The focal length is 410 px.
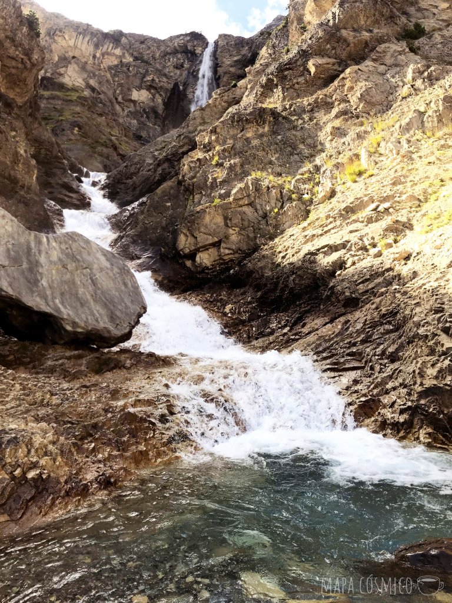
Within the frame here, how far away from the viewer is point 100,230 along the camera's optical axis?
1000 inches

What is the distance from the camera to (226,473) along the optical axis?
7211 millimetres

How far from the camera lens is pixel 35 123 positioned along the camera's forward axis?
25312mm

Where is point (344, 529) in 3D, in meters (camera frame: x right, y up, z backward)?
(1.56, -3.00, -5.33)

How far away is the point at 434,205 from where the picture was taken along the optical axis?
13859mm

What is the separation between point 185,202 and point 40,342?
13677mm

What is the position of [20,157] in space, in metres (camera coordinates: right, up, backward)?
(-9.80, 6.88, -19.41)

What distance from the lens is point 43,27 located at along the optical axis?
50.1 m

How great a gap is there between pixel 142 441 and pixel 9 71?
22060 millimetres

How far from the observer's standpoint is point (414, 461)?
25.5ft

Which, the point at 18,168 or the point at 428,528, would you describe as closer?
the point at 428,528

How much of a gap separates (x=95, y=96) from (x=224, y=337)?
42.0 meters

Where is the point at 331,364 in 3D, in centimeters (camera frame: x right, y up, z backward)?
(293, -177, -1133)

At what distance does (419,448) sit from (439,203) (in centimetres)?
889

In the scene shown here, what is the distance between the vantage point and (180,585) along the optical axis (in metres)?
4.04

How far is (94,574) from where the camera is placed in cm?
421

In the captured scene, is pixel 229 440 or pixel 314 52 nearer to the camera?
pixel 229 440

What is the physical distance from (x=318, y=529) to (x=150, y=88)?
5566 centimetres

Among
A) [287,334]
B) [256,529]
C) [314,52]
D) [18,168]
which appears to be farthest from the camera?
[314,52]

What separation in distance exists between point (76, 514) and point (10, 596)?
1.82m

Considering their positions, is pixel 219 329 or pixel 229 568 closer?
pixel 229 568

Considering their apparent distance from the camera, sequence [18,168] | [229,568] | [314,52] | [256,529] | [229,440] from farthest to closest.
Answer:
[314,52] → [18,168] → [229,440] → [256,529] → [229,568]

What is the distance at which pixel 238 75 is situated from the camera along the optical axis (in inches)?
1663
